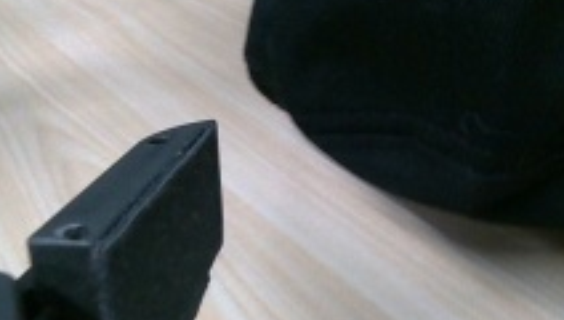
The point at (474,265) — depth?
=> 17.5 cm
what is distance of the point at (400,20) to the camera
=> 14.0 cm
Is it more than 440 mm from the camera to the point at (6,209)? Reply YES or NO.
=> NO
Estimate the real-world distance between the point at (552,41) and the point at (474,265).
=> 7.8 cm
